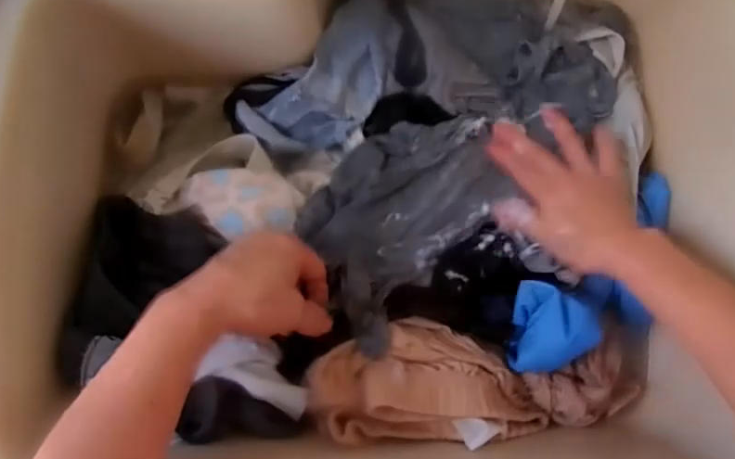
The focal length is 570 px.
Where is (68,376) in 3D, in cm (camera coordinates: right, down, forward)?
(-22.6, 10.5, 37.8)

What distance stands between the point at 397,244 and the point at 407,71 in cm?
15.6

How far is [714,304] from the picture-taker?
358 mm

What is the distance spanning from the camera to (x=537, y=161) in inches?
17.87

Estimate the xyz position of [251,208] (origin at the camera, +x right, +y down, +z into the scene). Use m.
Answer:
(-0.089, -0.017, 0.433)

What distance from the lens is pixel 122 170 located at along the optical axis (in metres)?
0.47

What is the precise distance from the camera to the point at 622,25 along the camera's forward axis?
0.53m

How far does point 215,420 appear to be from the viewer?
384mm

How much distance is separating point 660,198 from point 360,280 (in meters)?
0.28

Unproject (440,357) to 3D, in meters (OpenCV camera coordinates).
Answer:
(0.054, 0.094, 0.416)

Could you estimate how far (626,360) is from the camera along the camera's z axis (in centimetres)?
47.8

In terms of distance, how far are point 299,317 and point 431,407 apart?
0.12 meters

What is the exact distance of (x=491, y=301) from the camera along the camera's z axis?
457mm

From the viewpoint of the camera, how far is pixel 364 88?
47.9 cm

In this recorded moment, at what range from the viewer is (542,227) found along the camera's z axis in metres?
0.43
